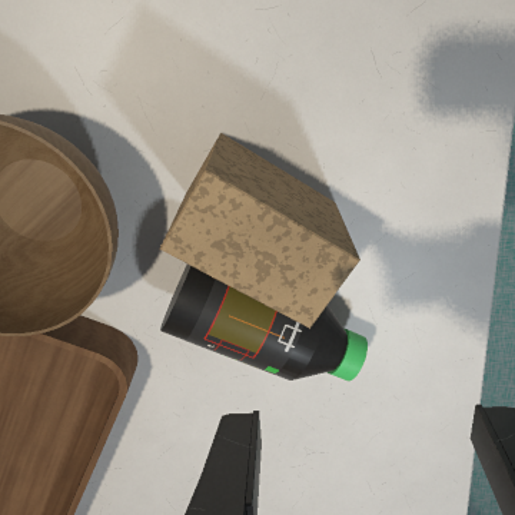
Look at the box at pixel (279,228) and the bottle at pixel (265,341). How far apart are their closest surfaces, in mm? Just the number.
10

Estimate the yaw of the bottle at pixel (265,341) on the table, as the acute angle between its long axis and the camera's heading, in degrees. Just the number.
66

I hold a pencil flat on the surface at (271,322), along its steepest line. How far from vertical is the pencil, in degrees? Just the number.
60

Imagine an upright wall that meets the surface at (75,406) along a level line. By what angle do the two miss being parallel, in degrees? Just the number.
90

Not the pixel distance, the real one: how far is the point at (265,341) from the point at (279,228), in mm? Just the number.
85

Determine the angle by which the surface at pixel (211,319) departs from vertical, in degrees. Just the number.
83

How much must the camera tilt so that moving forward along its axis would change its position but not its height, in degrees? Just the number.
66

